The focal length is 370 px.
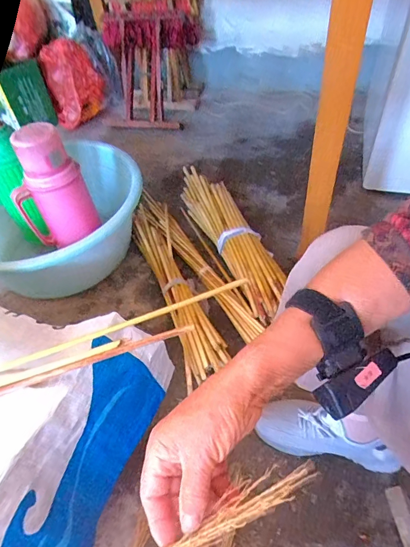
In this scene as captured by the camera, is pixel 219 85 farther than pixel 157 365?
Yes

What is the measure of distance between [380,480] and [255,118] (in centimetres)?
111.7

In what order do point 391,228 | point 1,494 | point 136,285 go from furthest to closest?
point 136,285
point 1,494
point 391,228

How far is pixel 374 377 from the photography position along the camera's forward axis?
0.987 feet

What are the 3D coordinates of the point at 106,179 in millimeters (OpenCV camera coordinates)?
(-269, -258, 1017)

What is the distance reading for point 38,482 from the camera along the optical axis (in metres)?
0.42

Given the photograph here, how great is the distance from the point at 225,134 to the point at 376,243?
1.03 m

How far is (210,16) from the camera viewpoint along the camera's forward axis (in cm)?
131.2

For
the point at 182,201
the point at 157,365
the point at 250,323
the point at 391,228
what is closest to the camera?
the point at 391,228

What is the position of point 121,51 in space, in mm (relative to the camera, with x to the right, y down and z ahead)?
(-297, -792, 1327)

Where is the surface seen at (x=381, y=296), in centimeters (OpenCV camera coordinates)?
(14.0, 1.8, 29.5)

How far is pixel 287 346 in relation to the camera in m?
0.29

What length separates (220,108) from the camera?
4.415ft

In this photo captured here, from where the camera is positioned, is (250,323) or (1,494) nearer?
(1,494)

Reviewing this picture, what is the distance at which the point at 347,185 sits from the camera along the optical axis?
1.09 m

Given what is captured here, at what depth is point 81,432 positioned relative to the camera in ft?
1.54

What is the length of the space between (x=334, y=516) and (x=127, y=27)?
1.46 m

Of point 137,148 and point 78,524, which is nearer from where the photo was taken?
point 78,524

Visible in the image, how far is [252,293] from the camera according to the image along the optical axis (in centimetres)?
78.1

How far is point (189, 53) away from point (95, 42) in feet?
1.12

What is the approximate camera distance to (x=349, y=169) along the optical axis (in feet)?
3.53

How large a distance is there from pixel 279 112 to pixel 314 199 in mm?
549

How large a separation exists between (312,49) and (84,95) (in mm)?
824
